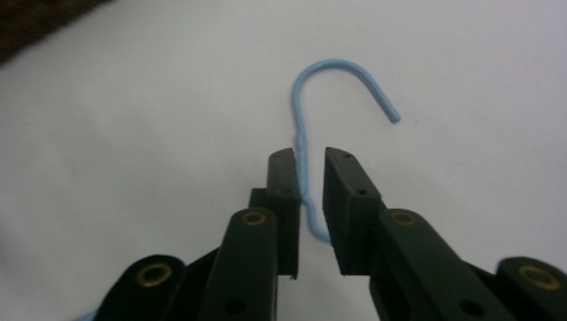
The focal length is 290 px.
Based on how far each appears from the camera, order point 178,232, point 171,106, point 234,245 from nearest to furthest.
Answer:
point 234,245 → point 178,232 → point 171,106

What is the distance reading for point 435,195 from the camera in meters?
0.152

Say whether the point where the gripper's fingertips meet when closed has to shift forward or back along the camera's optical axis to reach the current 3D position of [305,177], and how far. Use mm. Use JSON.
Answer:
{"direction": "forward", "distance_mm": 45}

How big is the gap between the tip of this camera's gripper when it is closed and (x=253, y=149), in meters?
0.059

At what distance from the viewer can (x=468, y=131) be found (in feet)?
0.531

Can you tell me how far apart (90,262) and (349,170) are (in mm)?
145

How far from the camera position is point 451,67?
17.4 centimetres

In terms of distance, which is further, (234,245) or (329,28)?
(329,28)

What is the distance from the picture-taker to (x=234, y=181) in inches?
6.27

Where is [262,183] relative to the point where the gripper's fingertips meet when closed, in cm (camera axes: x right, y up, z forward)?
(-2.0, -0.6, 4.5)

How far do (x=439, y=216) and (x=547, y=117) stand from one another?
8.7cm

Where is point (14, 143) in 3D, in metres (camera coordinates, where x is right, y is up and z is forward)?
(-0.159, 0.010, 0.171)

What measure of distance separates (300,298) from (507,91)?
0.165 metres

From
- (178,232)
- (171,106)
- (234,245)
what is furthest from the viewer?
(171,106)

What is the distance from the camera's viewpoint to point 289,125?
167 mm

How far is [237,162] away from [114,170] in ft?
0.231

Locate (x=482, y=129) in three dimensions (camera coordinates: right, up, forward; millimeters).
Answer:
(111, 17, 162)

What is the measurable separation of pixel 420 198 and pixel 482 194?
0.106 feet

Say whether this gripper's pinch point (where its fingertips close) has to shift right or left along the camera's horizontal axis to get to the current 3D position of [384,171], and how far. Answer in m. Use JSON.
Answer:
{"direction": "right", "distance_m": 0.046}

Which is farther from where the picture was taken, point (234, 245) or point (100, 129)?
point (100, 129)

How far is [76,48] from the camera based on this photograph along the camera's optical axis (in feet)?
0.619

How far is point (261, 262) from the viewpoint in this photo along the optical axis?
2.25 inches

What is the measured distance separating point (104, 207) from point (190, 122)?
0.066m

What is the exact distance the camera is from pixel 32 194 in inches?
6.36

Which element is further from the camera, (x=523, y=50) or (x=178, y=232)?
(x=523, y=50)

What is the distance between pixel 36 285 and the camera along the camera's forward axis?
148mm

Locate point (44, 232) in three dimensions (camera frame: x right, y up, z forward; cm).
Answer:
(-12.8, -3.9, 15.5)
